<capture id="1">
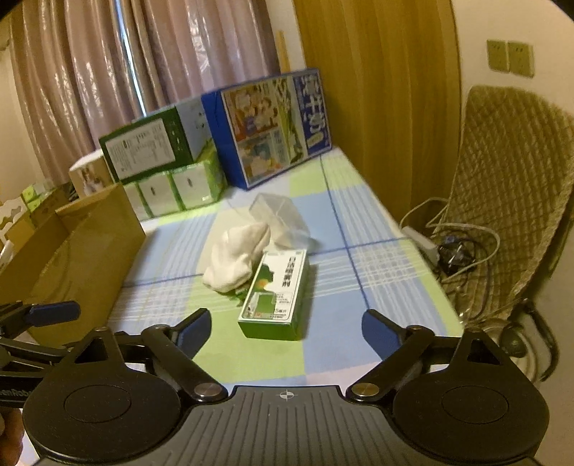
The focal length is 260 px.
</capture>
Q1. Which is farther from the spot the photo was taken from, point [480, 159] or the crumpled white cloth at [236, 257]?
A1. point [480, 159]

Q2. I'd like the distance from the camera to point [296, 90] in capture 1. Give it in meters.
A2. 0.543

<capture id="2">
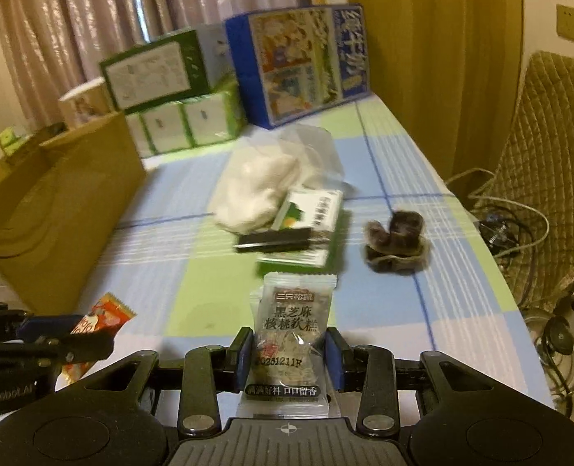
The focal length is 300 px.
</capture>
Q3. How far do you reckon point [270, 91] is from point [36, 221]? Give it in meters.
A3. 0.429

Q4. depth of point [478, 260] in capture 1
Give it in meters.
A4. 0.659

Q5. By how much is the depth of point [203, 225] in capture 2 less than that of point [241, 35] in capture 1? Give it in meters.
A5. 0.756

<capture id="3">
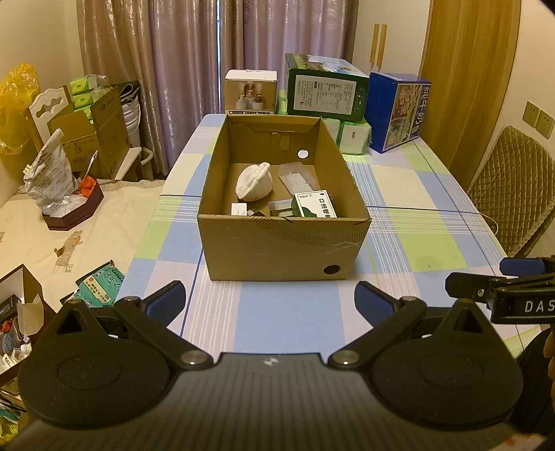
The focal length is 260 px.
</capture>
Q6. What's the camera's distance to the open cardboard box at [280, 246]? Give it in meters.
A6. 0.330

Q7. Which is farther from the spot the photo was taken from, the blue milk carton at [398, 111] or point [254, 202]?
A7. blue milk carton at [398, 111]

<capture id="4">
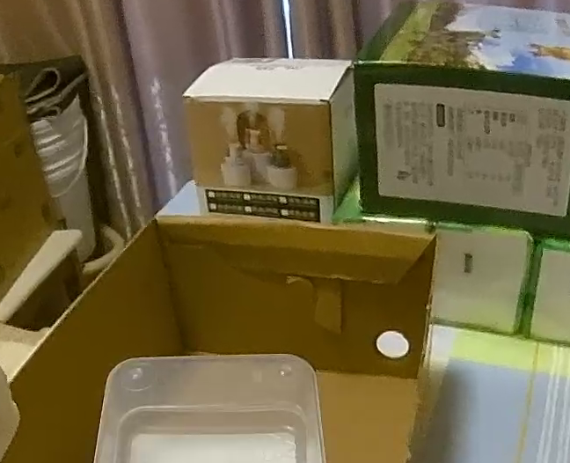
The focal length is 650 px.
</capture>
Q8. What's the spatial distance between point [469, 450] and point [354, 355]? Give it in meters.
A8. 0.116

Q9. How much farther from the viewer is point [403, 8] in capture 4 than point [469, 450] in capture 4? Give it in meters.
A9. 0.223

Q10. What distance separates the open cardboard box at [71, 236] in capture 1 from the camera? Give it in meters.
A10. 0.283

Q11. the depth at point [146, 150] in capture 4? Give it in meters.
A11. 1.787

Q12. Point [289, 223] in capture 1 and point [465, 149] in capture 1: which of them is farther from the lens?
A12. point [465, 149] in capture 1

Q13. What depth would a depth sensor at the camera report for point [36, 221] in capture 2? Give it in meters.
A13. 0.240

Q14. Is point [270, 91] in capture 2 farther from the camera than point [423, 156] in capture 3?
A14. No

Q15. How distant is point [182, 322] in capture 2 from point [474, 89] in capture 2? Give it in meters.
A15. 0.878

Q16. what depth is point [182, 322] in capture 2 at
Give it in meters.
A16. 0.259

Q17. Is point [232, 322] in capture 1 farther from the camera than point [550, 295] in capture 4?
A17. No

